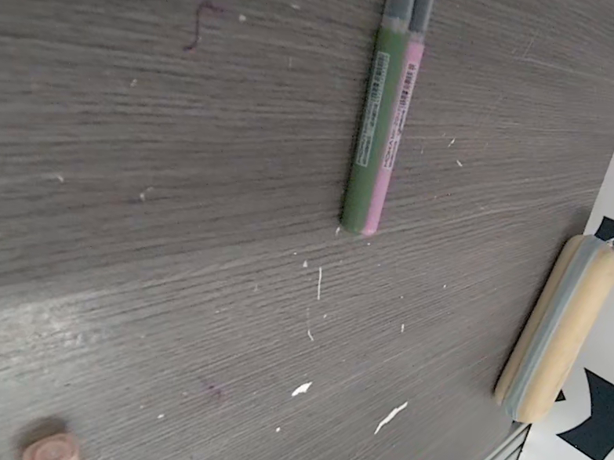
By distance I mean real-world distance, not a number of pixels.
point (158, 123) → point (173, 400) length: 0.102 m.
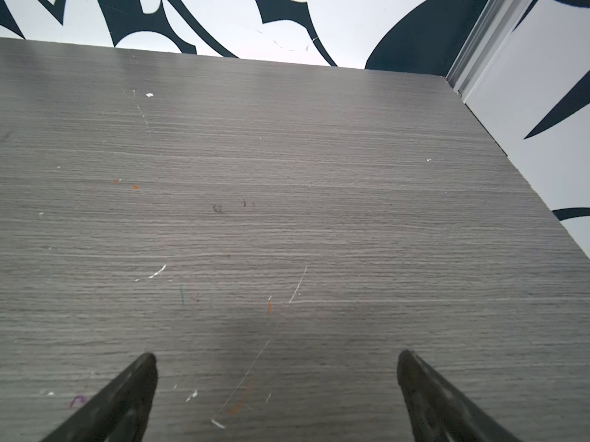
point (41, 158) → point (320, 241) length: 0.247 m.
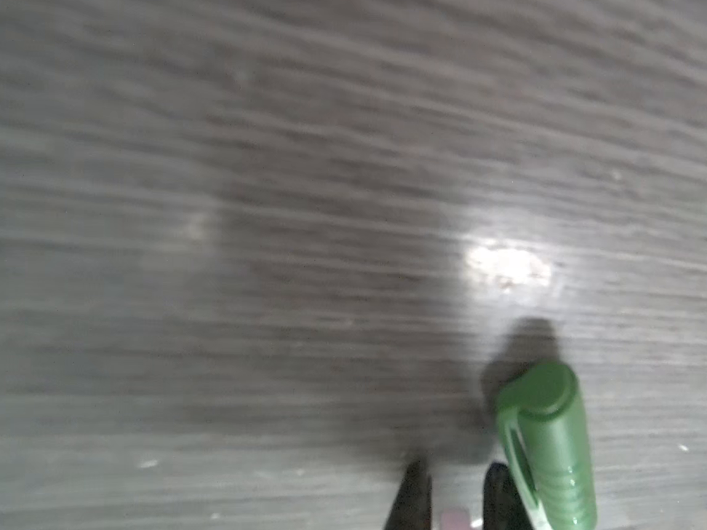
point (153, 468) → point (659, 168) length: 0.101 m.
